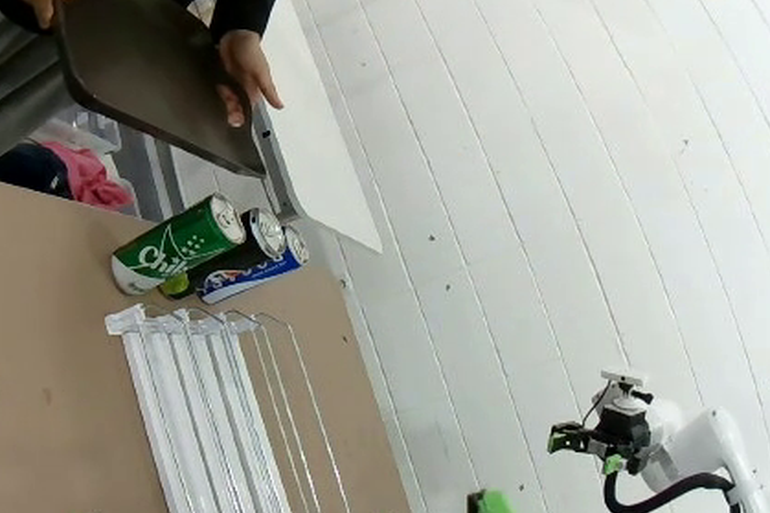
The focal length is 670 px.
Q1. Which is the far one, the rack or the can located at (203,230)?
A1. the rack

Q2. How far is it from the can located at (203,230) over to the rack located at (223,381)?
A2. about 21.1 centimeters

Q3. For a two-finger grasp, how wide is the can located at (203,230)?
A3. about 4.7 centimeters

